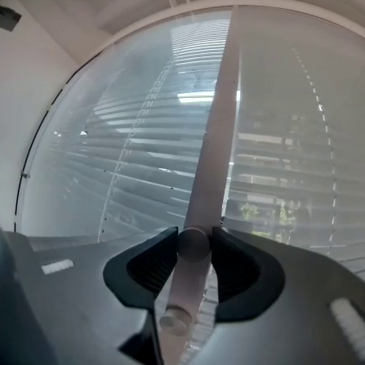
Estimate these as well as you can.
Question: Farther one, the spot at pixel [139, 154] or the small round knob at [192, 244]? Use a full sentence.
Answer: When the spot at pixel [139, 154] and the small round knob at [192, 244] are compared by camera distance, the farther is the spot at pixel [139, 154].

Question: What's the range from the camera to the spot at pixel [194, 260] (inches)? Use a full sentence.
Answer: The camera sees the spot at pixel [194, 260] at a depth of 4.2 inches.

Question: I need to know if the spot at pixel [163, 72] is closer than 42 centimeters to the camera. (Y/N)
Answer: Y.

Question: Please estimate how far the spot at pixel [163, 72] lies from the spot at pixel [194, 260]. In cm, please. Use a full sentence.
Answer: The Euclidean distance from the spot at pixel [163, 72] to the spot at pixel [194, 260] measures 38.0 centimeters.

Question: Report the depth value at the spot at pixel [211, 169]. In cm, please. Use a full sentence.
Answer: Relative to the camera, the spot at pixel [211, 169] sits at a depth of 11.7 centimeters.

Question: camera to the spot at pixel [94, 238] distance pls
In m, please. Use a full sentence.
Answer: The spot at pixel [94, 238] appears at a camera distance of 0.203 meters.

